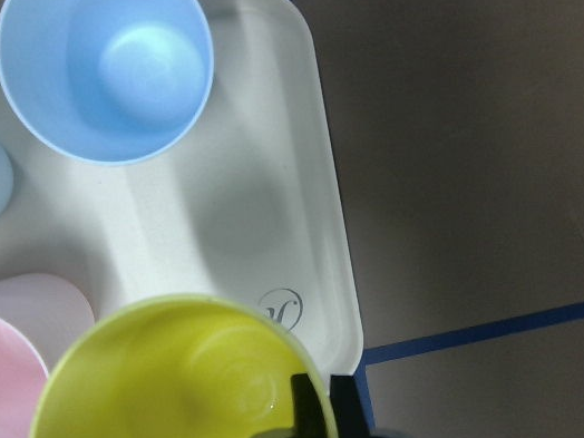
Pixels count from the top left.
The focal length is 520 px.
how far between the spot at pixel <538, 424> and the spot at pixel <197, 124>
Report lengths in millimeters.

264

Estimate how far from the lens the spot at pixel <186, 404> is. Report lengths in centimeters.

19.9

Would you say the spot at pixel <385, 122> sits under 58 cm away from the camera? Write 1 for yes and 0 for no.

1

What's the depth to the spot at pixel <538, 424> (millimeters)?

310

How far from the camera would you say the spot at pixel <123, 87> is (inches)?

10.1

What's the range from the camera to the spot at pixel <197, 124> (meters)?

0.265

